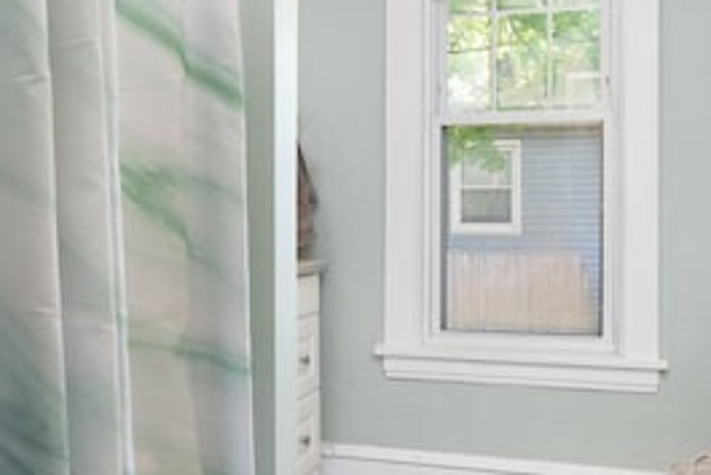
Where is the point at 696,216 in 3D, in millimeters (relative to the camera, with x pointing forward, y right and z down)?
(2458, 1069, -70)

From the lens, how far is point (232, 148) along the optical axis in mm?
1515

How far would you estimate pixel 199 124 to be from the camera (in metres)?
1.52

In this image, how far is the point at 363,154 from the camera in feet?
9.22

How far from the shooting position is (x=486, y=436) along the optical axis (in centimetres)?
271

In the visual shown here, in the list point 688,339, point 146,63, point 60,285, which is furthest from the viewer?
point 688,339

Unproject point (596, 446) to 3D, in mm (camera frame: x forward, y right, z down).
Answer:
(2588, 783, 670)

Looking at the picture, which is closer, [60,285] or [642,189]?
[60,285]

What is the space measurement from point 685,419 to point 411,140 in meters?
1.26

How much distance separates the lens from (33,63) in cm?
105

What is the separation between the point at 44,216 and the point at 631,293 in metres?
1.95

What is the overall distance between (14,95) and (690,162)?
80.7 inches

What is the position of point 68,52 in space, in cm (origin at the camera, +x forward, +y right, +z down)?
(114, -40, -26)

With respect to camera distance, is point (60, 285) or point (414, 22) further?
point (414, 22)

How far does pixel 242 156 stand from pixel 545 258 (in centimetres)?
146

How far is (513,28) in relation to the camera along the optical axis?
267cm

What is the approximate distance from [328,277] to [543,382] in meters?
0.82

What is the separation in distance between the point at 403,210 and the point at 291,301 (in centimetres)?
104

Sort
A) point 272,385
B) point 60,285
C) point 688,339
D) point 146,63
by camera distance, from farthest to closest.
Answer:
point 688,339
point 272,385
point 146,63
point 60,285

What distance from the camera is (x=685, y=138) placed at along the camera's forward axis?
2.46 metres

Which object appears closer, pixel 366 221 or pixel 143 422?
pixel 143 422

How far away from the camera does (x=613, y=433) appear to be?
101 inches

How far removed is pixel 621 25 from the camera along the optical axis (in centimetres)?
252
